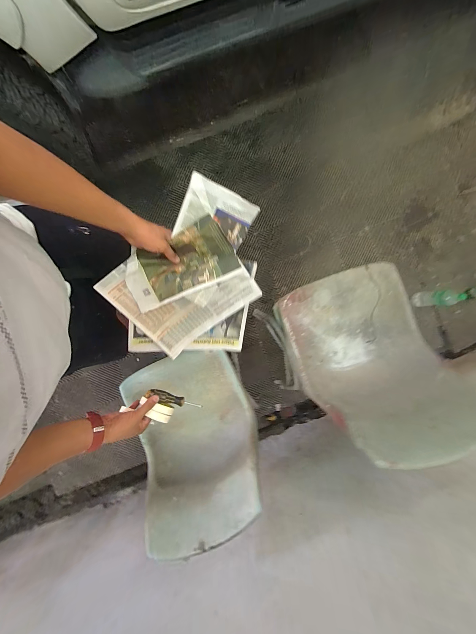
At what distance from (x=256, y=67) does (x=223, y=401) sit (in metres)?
1.658

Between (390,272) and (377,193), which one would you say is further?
(377,193)

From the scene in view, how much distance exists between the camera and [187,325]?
2.209 feet

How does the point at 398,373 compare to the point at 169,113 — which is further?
the point at 169,113

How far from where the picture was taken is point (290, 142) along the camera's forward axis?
4.428ft

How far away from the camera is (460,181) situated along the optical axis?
1371 mm

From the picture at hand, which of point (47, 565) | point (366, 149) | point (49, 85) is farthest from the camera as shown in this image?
point (366, 149)

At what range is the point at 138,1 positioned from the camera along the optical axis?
703mm

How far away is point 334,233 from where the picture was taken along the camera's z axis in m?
1.405

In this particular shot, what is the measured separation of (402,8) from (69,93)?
1.688 meters

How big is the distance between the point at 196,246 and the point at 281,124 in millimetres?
1241

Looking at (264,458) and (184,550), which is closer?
(184,550)

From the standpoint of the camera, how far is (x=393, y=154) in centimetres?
136.6

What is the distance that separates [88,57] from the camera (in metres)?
0.819

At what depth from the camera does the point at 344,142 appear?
4.481 feet

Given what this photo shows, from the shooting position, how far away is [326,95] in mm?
1297

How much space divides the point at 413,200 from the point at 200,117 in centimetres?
134.9

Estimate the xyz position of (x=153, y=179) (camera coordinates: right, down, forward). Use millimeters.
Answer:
(-501, -815, 1416)

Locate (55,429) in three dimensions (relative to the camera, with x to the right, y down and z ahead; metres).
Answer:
(-0.371, 0.229, 0.486)

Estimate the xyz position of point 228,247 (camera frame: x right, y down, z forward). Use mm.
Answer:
(-24, -165, 570)

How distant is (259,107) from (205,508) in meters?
1.877

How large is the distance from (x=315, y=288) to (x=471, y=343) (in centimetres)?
128.4

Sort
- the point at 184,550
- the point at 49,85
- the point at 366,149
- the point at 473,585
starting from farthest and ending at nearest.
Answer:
the point at 366,149
the point at 49,85
the point at 184,550
the point at 473,585
